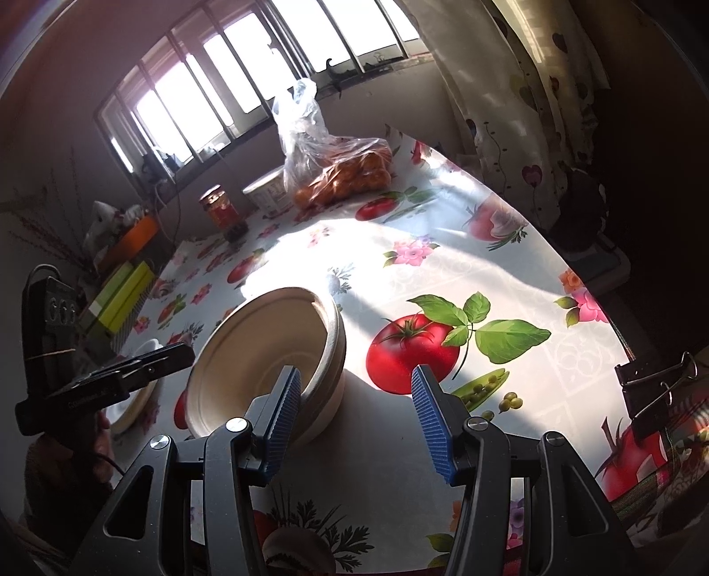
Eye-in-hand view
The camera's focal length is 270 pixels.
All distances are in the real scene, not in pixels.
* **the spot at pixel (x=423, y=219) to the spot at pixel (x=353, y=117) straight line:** 52.0 centimetres
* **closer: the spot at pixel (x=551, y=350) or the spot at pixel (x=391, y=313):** the spot at pixel (x=551, y=350)
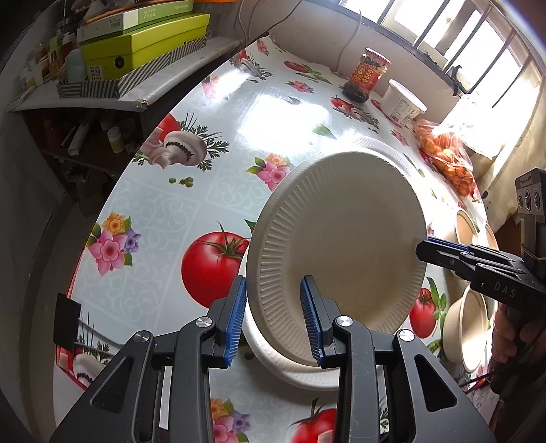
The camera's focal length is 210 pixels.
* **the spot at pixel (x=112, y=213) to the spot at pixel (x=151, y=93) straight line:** 23.0 centimetres
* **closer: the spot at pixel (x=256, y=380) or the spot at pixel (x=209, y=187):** the spot at pixel (x=256, y=380)
